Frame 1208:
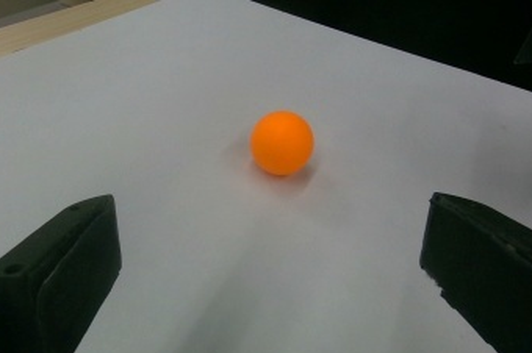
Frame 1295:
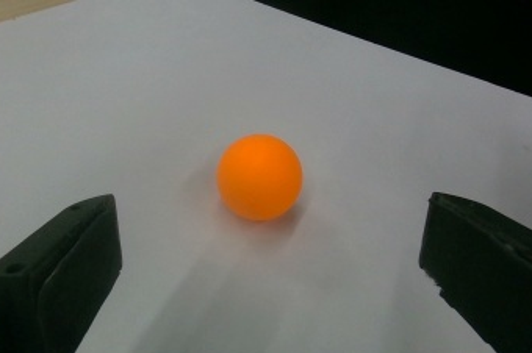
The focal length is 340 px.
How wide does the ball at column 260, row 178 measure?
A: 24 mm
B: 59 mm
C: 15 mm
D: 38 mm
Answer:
D
